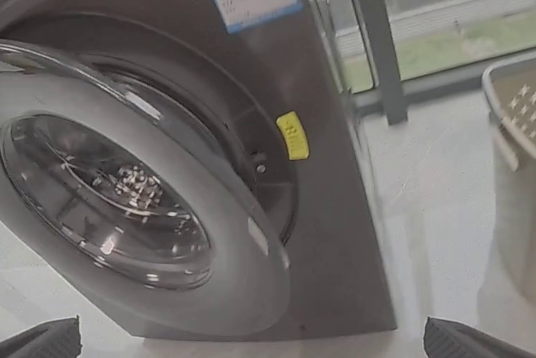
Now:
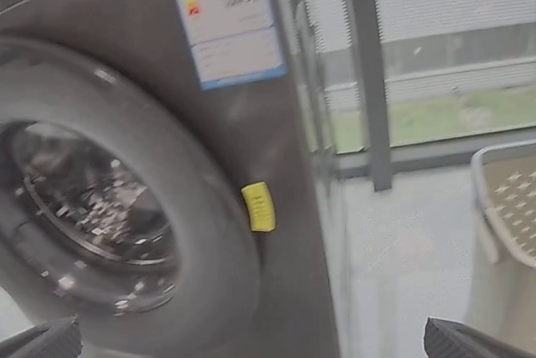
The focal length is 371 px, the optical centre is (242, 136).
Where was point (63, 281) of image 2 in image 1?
[103, 251]
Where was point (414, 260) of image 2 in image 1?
[437, 187]
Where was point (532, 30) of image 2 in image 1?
out of view
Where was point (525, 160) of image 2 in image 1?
[533, 72]
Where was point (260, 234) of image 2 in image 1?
[296, 166]
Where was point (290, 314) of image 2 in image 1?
[331, 240]
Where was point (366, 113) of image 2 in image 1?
[372, 55]
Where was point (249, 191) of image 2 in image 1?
[282, 122]
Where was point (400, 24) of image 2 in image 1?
out of view
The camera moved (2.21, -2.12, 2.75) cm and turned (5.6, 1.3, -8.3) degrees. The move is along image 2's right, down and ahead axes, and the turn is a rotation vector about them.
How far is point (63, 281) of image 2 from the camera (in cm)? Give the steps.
Same point in image 1: (103, 251)
Lens distortion: too large to triangulate
Depth ~ 51.1 cm
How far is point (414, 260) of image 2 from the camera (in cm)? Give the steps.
Same point in image 1: (437, 187)
Lens distortion: too large to triangulate
Depth ~ 79.0 cm
